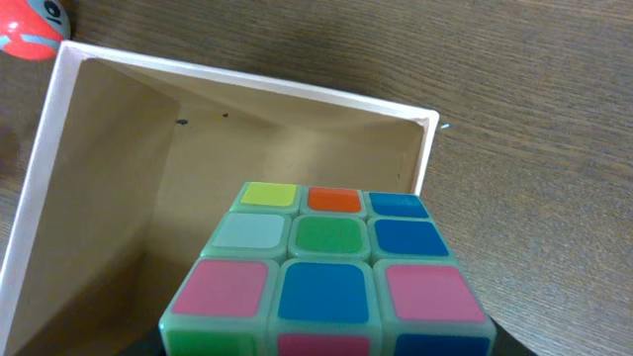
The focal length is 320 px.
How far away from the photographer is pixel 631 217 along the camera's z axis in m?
0.20

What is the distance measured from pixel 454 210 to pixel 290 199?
0.540 feet

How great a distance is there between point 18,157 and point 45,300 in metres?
0.19

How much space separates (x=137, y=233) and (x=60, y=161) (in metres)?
0.09

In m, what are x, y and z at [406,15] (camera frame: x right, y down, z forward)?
(0.068, -0.119, 0.236)

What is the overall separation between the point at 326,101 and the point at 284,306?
0.335 ft

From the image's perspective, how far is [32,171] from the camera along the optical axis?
0.17 meters

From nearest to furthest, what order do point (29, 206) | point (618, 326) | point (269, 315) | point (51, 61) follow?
point (269, 315)
point (29, 206)
point (618, 326)
point (51, 61)

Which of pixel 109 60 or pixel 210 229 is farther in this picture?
pixel 210 229

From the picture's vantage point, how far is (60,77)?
169 mm

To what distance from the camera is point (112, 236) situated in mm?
219

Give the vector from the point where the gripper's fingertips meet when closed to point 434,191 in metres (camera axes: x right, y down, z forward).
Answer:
(0.085, -0.025, 0.129)

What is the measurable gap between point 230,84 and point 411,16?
0.15 metres

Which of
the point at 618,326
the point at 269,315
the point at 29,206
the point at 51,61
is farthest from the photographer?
the point at 51,61

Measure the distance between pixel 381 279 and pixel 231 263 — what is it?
32 millimetres

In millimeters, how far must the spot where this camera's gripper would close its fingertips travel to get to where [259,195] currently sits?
33

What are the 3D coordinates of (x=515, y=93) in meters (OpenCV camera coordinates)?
(0.139, -0.057, 0.219)

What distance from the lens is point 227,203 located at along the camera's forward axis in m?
0.25

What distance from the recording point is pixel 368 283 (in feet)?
0.22

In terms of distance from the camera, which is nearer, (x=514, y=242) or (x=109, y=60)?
(x=109, y=60)

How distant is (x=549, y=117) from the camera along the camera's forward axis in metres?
0.21

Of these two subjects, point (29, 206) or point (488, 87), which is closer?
point (29, 206)

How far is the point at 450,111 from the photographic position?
22.6 cm

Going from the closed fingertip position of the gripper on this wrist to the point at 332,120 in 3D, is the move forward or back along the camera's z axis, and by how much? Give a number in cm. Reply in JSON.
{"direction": "forward", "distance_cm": 8.8}

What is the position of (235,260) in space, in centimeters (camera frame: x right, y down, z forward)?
(-1.7, 1.8, 7.1)

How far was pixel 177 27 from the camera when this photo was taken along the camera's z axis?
0.27 meters

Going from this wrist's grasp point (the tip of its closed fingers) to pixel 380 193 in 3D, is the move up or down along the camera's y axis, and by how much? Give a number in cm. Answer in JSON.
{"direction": "up", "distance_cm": 3.0}
